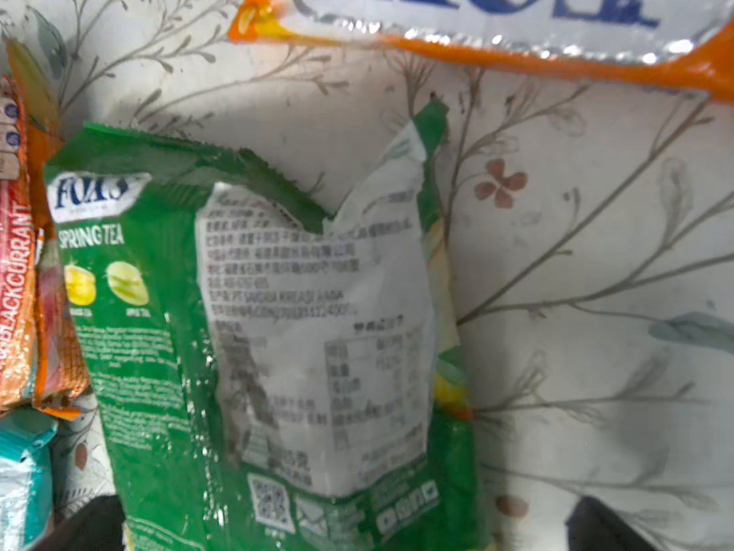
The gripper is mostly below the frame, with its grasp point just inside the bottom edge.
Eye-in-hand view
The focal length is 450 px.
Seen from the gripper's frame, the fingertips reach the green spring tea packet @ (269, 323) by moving 1.7 cm left, 3.7 cm up and 1.6 cm forward.
